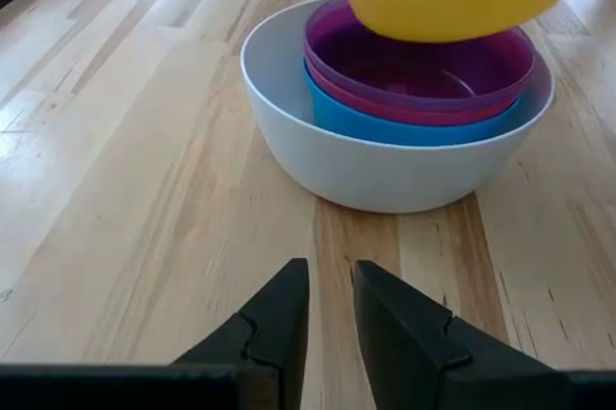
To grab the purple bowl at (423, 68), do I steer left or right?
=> right
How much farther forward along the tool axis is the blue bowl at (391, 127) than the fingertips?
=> 3.9 inches
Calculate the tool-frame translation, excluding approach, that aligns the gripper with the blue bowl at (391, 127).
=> right: 1.3 inches; up: 1.0 inches
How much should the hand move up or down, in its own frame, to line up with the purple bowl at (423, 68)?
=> up: 1.9 inches
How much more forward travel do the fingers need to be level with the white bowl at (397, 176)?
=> 3.3 inches
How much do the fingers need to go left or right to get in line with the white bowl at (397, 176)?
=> right: 1.3 inches
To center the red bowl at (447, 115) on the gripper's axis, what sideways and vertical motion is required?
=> right: 2.2 inches; up: 1.2 inches
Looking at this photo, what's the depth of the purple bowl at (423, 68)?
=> 10.7 inches
